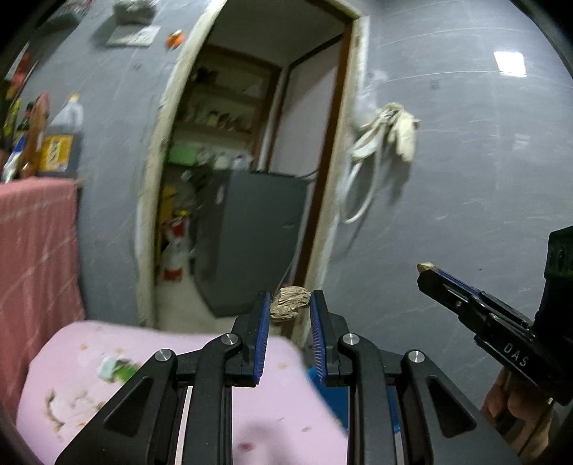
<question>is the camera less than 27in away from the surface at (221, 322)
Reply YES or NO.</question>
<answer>NO.</answer>
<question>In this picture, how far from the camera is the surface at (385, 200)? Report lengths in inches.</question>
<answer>32.1in.</answer>
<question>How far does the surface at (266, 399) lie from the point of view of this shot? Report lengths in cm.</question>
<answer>24.0cm.</answer>
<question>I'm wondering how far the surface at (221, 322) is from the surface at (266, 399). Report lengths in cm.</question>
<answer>102.2cm.</answer>
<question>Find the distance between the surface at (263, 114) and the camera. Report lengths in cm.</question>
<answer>177.8cm.</answer>
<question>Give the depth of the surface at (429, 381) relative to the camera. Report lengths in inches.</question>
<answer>2.1in.</answer>
